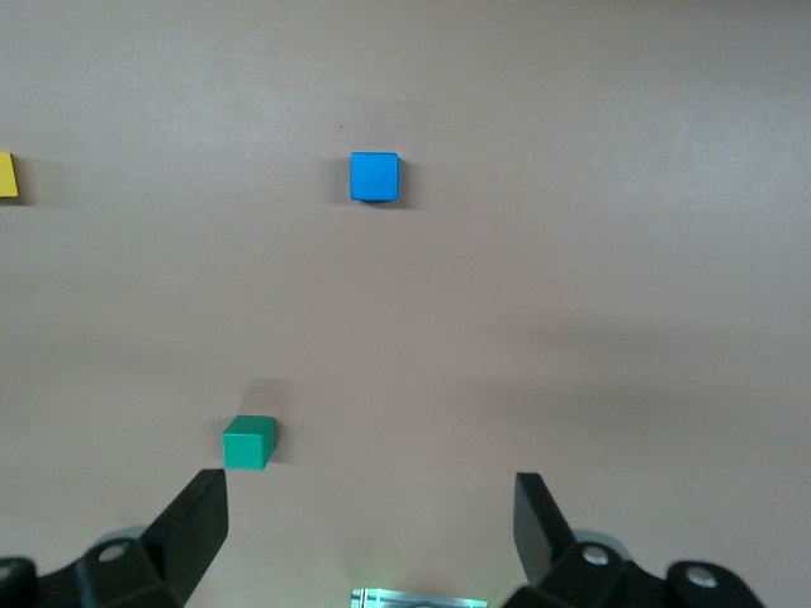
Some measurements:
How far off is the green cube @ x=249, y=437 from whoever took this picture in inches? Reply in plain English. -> The green cube @ x=249, y=437 appears at a camera distance of 23.2 inches.
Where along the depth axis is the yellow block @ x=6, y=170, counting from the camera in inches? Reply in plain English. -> Seen from the camera, the yellow block @ x=6, y=170 lies at a depth of 22.0 inches.
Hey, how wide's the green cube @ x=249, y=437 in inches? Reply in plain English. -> To grasp the green cube @ x=249, y=437, the gripper must open about 2.4 inches.
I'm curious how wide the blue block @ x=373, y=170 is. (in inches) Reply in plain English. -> Side to side, the width of the blue block @ x=373, y=170 is about 2.0 inches.
